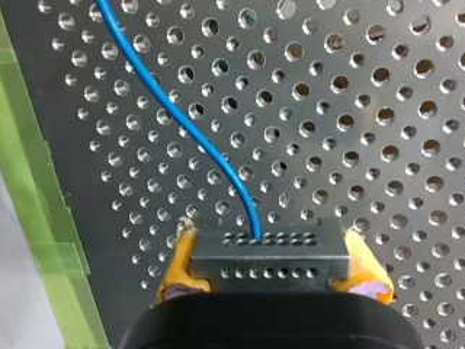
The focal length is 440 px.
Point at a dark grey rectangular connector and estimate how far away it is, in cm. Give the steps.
Location: (291, 262)
Endpoints: (191, 261), (347, 255)
Size in the image = sqrt((347 - 191)^2 + (261 - 255)^2) = 156 px
Actual size ≈ 4.0 cm
Depth = focal length * actual size / size in the image = 440 * 4.0 / 156 = 11.3 cm
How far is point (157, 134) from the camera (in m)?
0.259
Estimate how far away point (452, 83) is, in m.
0.213
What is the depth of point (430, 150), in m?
0.229
